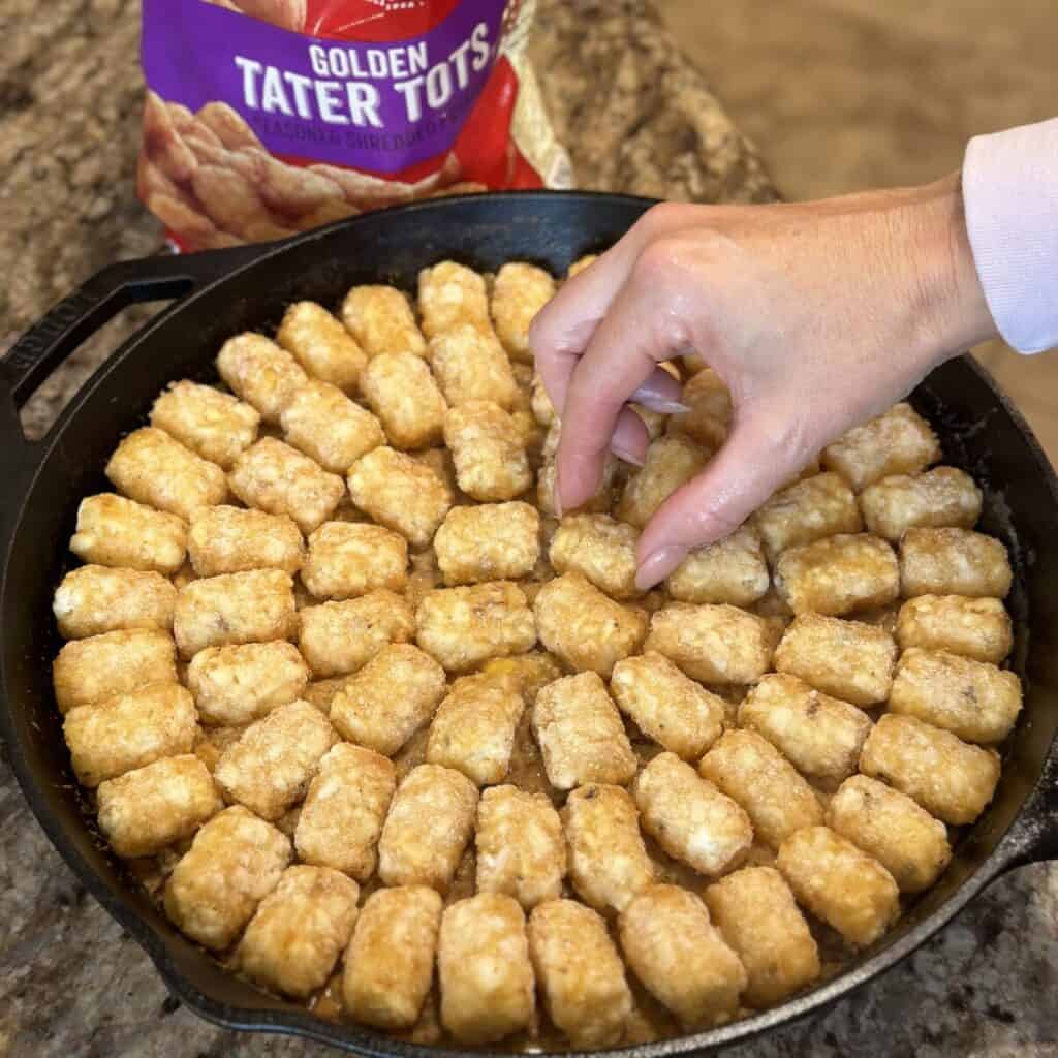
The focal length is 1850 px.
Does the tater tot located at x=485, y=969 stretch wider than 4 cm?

No

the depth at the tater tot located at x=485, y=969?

Looks like 0.382 m.

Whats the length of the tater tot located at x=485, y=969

It's 0.031 m long.

